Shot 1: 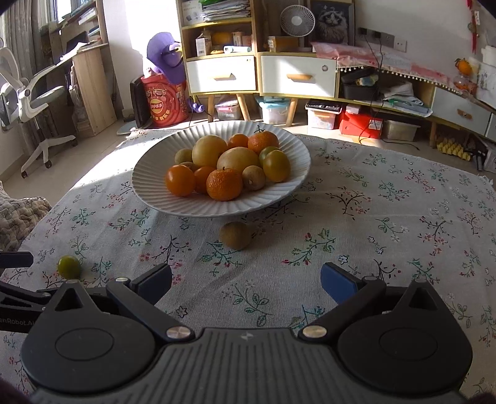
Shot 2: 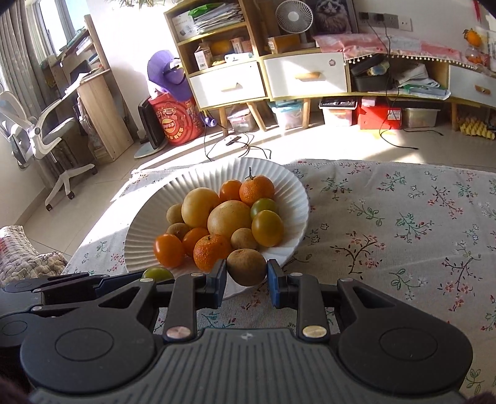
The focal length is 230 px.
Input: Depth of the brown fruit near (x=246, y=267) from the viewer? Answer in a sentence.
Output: The z-distance from the camera to the brown fruit near (x=246, y=267) is 135 millimetres.
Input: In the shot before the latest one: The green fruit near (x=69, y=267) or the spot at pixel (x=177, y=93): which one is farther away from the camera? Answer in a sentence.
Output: In terms of distance to the camera, between the green fruit near (x=69, y=267) and the spot at pixel (x=177, y=93) the larger belongs to the spot at pixel (x=177, y=93).
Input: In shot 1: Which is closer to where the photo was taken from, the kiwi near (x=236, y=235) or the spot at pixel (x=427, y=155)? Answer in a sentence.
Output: Comparing the kiwi near (x=236, y=235) with the spot at pixel (x=427, y=155), the nearer to the camera is the kiwi near (x=236, y=235).
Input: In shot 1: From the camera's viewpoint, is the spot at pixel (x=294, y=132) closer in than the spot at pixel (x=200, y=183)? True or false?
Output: false
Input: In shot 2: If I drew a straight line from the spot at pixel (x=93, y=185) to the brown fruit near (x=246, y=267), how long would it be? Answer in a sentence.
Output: Between the spot at pixel (x=93, y=185) and the brown fruit near (x=246, y=267), the distance is 1639 millimetres.
